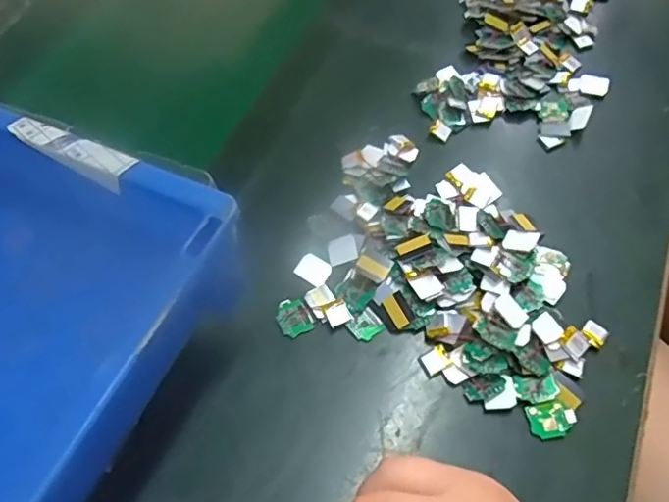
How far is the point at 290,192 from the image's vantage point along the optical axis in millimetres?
427

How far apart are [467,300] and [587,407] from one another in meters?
0.093

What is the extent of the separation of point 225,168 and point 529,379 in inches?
10.27

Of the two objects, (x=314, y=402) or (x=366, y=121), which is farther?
(x=366, y=121)

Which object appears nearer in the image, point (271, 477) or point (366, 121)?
point (271, 477)

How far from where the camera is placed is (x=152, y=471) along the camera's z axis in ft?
1.084

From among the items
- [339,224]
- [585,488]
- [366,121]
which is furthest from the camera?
[366,121]

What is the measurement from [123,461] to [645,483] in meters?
0.347

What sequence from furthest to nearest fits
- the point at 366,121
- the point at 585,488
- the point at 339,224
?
the point at 366,121 → the point at 339,224 → the point at 585,488

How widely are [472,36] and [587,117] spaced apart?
0.420 ft

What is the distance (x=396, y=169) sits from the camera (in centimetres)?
42.5

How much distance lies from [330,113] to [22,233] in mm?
239

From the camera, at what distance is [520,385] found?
1.134ft

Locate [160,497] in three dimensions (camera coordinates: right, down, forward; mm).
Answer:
(-98, 138, 324)

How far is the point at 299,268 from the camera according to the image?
15.46 inches

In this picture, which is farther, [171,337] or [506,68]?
[506,68]

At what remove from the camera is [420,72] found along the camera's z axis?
487mm

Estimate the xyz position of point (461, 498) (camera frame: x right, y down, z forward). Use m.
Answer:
(0.051, 0.099, 0.231)

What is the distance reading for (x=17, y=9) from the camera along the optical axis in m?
0.461

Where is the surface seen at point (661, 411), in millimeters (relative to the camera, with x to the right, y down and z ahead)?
(241, 118, 426)

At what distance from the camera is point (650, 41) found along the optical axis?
506 millimetres

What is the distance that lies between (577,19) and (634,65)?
2.59 inches

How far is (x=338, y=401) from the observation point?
353 millimetres
